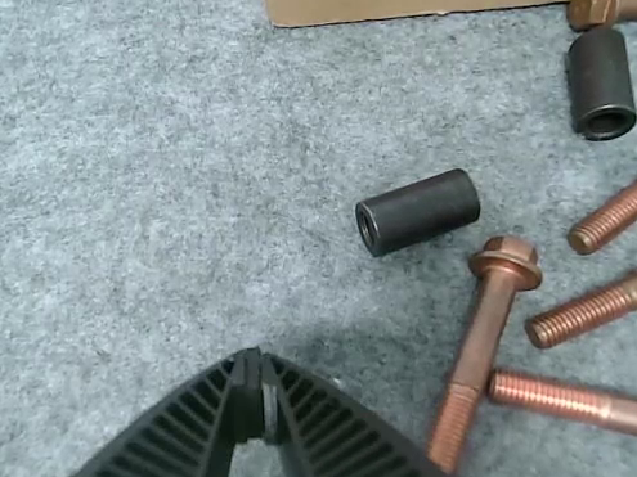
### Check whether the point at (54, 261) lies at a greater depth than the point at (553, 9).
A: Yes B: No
B

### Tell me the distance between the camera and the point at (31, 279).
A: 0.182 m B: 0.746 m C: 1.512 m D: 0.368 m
A

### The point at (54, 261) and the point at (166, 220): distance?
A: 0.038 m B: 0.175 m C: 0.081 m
A

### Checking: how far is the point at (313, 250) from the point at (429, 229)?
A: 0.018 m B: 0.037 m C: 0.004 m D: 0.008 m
B

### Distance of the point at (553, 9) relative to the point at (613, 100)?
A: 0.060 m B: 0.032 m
A

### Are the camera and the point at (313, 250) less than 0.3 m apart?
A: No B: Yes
B

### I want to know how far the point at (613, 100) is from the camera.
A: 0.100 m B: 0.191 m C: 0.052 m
B

